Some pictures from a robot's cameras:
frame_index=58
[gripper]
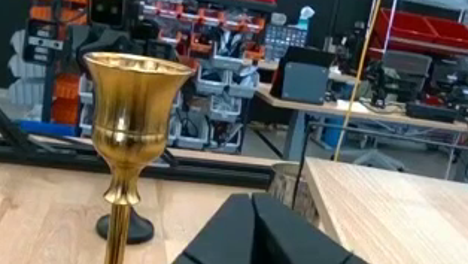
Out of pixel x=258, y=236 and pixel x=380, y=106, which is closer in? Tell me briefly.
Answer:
Closer: pixel x=258, y=236
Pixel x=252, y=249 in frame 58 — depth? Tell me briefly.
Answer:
Roughly 0.08 metres.
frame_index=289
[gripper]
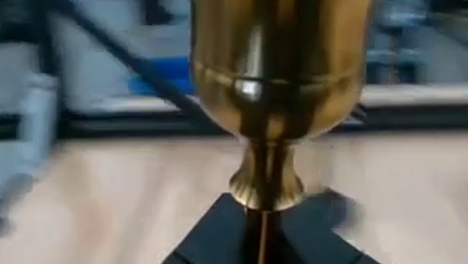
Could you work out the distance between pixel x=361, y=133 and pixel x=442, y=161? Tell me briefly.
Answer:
Straight line: 0.12 metres.
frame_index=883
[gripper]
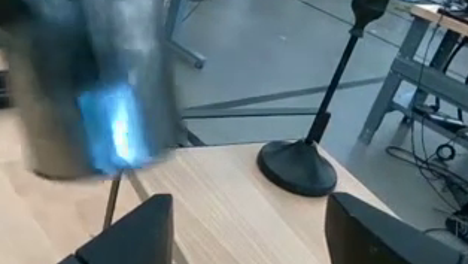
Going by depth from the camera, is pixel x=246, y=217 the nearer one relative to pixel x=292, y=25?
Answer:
yes
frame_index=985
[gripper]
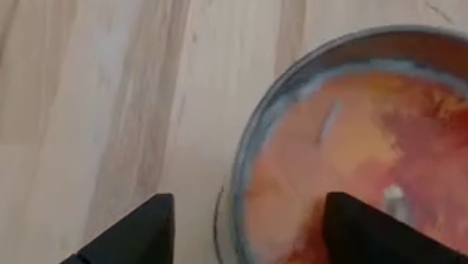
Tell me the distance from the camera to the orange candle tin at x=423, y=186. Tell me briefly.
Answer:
Around 0.11 metres.
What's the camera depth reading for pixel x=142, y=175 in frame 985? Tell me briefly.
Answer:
I'd estimate 0.17 metres.
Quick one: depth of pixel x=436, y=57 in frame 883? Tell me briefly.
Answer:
That's 2.69 metres.
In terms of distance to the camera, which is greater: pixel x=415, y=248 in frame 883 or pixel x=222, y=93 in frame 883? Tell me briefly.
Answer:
The farther one is pixel x=222, y=93 in frame 883.
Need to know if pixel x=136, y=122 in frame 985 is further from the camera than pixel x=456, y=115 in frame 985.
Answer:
yes
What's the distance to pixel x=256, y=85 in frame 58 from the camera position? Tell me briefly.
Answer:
Somewhere near 2.40 metres.
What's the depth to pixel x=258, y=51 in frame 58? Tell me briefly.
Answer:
Maybe 2.42 metres.
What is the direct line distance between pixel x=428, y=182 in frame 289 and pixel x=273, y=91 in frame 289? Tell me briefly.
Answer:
Just about 0.55 metres.
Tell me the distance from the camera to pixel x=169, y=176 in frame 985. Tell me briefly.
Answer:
Maybe 0.17 metres.
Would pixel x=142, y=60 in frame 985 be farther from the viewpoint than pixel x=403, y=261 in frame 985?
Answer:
yes
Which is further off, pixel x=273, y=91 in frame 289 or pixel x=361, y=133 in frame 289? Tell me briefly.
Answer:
Pixel x=361, y=133 in frame 289 lies farther out.
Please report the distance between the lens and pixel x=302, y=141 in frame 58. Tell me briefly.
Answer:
About 2.75 metres from the camera.
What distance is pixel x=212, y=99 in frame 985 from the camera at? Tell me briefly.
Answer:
The depth is 0.18 metres.
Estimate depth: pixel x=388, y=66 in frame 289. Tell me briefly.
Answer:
Close to 2.21 metres.
